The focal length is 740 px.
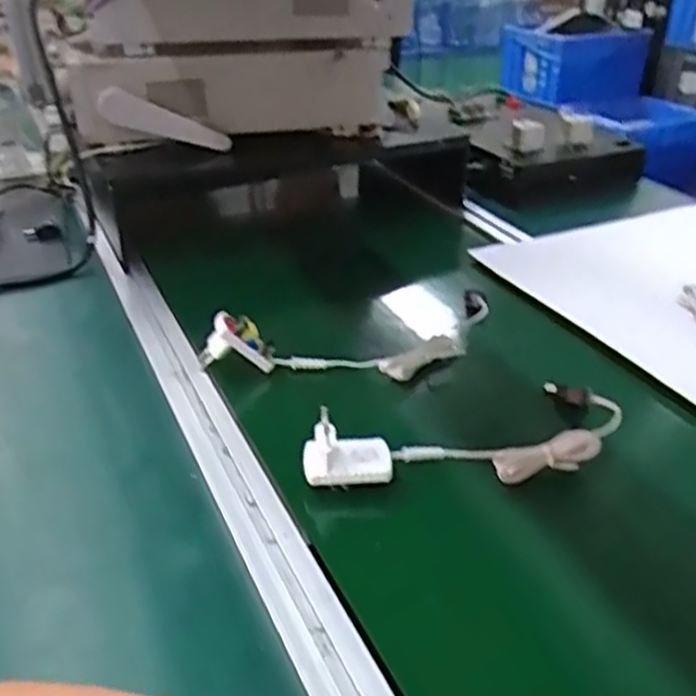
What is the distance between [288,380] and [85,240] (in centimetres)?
33.6

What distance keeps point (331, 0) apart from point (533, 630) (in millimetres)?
749

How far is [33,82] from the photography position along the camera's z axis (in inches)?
56.58

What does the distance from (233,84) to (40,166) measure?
15.99 inches

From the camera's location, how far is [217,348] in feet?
2.121

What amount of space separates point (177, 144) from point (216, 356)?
34.9 cm

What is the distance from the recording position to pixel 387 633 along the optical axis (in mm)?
556

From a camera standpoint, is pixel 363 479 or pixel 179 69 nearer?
pixel 363 479

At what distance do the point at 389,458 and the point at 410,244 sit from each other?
0.520 meters

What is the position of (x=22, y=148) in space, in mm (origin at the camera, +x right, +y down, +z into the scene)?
(-503, -309, 1150)

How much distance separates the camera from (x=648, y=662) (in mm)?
607

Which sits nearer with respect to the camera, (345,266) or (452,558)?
(452,558)

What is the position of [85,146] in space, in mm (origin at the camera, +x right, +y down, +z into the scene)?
(-308, -236, 871)

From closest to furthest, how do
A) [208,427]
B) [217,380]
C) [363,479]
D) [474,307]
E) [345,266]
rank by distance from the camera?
[363,479] < [208,427] < [217,380] < [474,307] < [345,266]

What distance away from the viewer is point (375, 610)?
551 millimetres

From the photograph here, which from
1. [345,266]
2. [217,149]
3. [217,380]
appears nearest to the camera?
[217,380]

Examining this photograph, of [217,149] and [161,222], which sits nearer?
[217,149]

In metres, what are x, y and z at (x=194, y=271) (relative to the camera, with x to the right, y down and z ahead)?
(-0.183, -0.091, 0.890)

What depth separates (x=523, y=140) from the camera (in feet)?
3.366

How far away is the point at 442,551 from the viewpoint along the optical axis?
54.9 cm

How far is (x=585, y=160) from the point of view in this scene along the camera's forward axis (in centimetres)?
106.9

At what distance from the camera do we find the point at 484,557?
0.559 meters

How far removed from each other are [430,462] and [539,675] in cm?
19.6
